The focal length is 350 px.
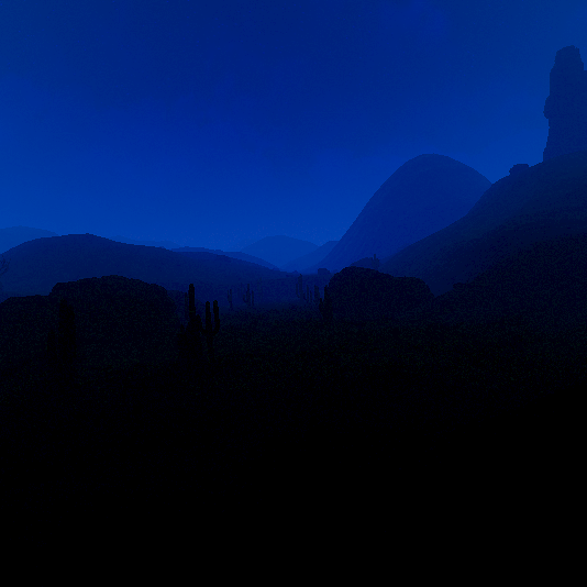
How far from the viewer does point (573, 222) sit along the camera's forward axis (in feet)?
148

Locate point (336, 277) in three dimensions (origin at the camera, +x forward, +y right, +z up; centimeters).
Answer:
(4017, 486, 179)

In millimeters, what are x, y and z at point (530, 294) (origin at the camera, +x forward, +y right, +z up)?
(30310, 19562, -56)

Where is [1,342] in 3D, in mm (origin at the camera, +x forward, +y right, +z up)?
(20063, -17455, -2928)

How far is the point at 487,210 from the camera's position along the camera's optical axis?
74.2m

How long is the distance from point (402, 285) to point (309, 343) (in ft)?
60.5

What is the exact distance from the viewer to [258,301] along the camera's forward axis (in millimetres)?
71637

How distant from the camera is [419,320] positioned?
28221mm

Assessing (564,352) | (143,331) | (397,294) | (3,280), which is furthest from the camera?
(3,280)

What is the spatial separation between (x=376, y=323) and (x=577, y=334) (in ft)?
38.4

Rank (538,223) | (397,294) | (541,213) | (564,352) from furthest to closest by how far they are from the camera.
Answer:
(541,213), (538,223), (397,294), (564,352)

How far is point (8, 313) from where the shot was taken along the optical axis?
21.6m

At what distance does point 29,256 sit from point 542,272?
3624 inches

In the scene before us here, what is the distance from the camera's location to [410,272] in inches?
2643

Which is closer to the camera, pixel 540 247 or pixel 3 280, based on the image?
pixel 540 247

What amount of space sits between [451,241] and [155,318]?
184 feet

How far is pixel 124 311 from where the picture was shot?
80.6ft

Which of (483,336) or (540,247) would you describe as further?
(540,247)

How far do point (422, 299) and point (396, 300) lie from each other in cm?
258

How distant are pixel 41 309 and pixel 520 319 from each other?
31.8m

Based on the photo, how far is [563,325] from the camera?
72.8 ft

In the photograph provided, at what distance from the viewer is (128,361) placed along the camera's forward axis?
18.1 m
